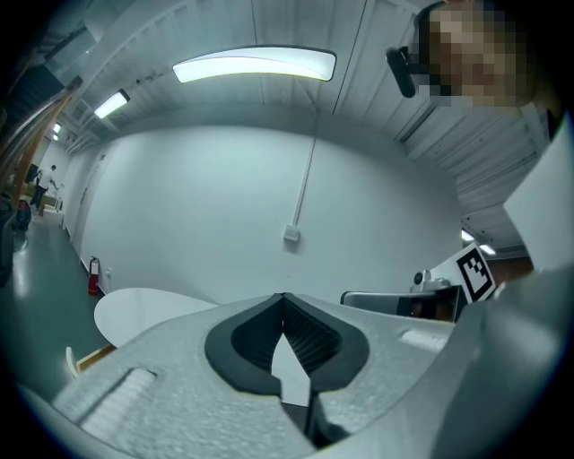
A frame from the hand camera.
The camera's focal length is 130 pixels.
Depth reading at pixel (402,289)? Tell me briefly.

79.9 centimetres, roughly.

Is pixel (250,141) less than 200 centimetres from the camera? Answer yes or no.

Yes.

Say which is more distant from the camera: pixel (168,152) or pixel (186,261). Tell me briefly.

Pixel (168,152).

distance camera pixel (326,224)
Tell me briefly.

Roughly 86.3 centimetres from the viewpoint.

From this vantage point, how far off is pixel (343,232)? Answer in a sentence.

It's roughly 85.6 centimetres from the lens.

